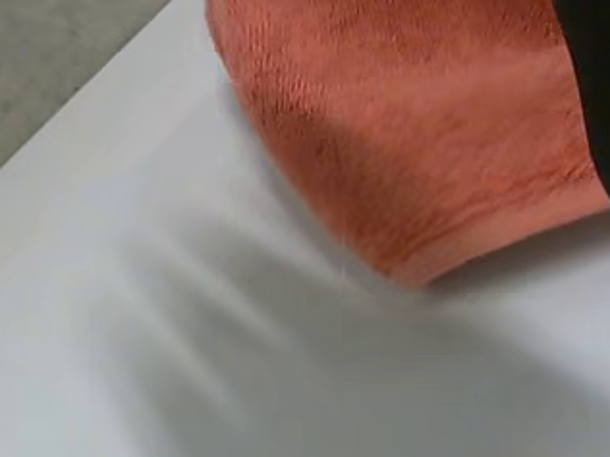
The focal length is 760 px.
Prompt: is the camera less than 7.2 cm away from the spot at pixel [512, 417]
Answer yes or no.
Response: No.

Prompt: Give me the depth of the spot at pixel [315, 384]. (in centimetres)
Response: 21.3 cm.

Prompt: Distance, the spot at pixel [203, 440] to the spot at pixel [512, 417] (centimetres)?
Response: 9.1 cm.

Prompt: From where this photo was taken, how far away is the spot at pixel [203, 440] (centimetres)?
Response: 22.3 cm.

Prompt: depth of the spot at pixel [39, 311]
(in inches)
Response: 13.4 in.

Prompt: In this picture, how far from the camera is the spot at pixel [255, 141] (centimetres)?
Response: 32.6 cm.

